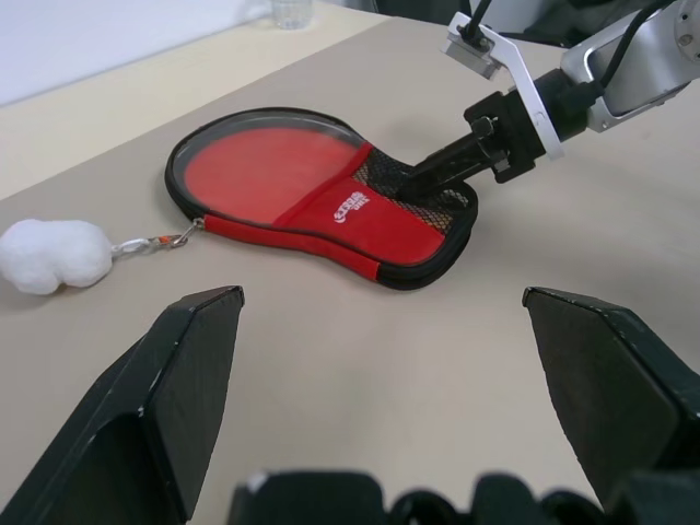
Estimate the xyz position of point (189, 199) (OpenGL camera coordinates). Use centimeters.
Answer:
(-12.6, 5.2, -33.7)

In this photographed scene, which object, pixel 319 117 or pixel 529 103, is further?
pixel 319 117

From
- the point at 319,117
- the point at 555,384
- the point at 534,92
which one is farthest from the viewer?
the point at 319,117

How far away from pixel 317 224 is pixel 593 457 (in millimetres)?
261

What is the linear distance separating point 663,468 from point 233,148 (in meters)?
0.404

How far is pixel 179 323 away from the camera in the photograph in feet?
0.238

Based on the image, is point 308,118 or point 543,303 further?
point 308,118

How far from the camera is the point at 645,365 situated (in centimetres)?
6.4

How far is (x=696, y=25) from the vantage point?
0.230 meters

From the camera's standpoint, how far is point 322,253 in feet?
1.030

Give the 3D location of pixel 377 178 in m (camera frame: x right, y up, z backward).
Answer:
(0.024, 0.073, -0.363)

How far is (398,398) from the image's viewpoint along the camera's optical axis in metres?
0.238

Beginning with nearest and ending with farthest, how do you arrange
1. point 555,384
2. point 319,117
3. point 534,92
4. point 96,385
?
1. point 96,385
2. point 555,384
3. point 534,92
4. point 319,117

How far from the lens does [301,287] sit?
0.982 feet

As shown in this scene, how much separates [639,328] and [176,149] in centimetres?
39.0

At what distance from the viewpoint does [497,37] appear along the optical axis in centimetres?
26.9

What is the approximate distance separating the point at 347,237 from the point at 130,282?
153 millimetres

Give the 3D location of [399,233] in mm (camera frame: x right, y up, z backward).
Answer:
(36, 23, -312)

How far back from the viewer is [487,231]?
350 mm

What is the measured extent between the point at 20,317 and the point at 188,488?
0.273m

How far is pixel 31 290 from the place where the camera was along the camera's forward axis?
271 mm

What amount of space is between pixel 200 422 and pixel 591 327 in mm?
71

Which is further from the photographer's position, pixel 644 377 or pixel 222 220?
pixel 222 220
